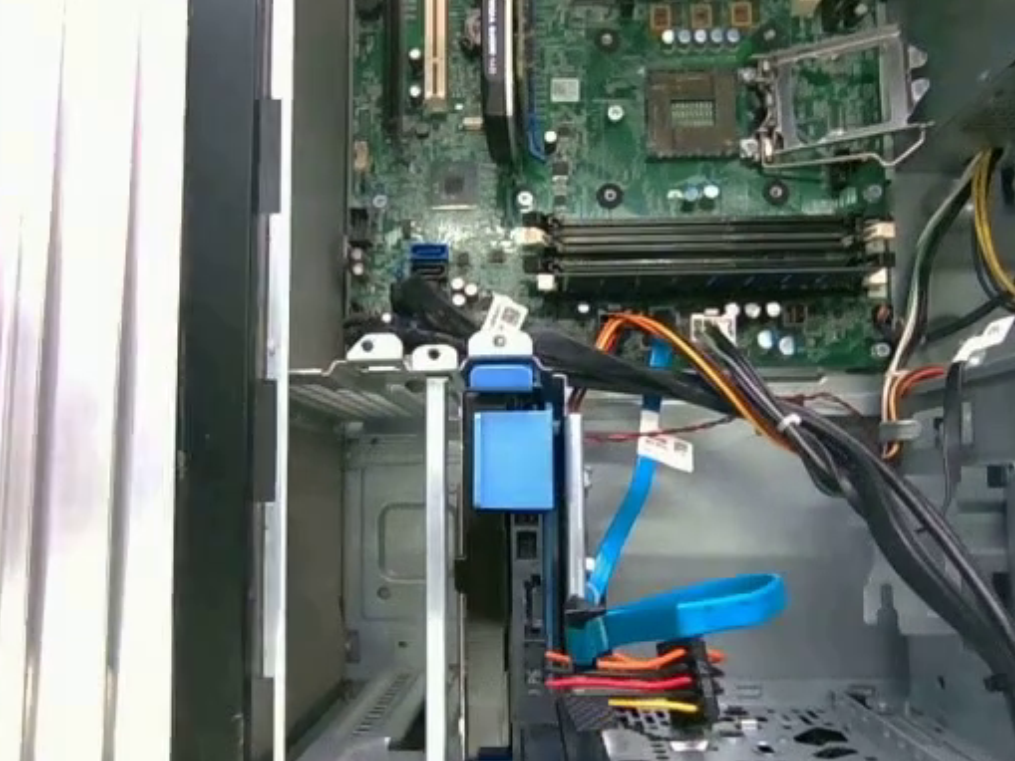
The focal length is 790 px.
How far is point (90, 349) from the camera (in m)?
0.392
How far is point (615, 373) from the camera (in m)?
0.296
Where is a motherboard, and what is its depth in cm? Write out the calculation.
Location: (603, 128)
Endpoints: (352, 145), (888, 156)
Size in pixels = √((888 − 352)² + (156 − 145)²) = 536 px
Real size ≈ 24.4 cm
Depth = focal length × real size ÷ size in pixels = 790 × 24.4 ÷ 536 = 36.0 cm
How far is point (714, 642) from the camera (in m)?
0.364
